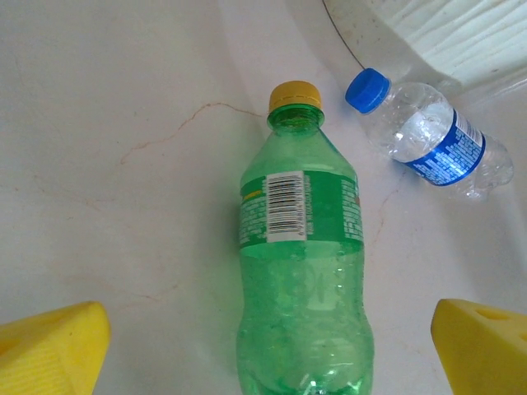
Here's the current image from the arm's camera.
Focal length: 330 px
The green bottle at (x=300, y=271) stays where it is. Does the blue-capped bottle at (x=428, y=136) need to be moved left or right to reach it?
left
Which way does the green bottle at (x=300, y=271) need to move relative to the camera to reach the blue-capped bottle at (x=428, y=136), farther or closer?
farther
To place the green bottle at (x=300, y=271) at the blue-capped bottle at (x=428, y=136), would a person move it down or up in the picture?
up
